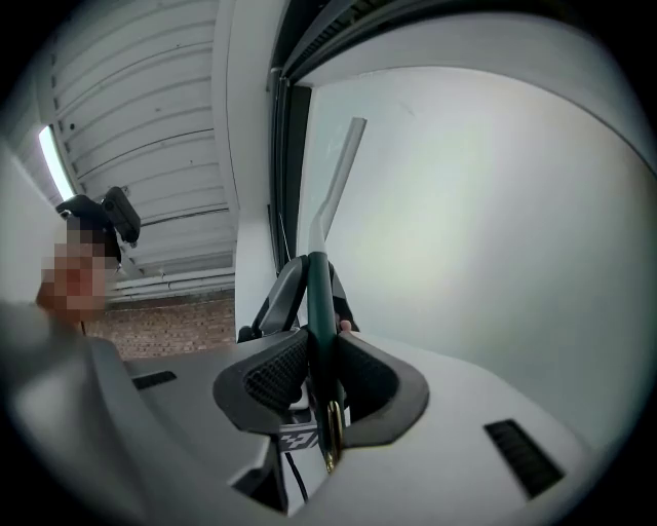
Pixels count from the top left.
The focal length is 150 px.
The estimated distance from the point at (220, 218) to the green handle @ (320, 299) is 187.9 cm.
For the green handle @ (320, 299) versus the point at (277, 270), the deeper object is the point at (277, 270).
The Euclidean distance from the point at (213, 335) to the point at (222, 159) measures 181.8 cm.
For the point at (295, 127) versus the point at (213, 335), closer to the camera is the point at (295, 127).
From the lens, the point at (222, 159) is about 100.4 cm away.
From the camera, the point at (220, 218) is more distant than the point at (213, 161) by 43.9 cm.
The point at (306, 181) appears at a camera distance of 48.7 cm.
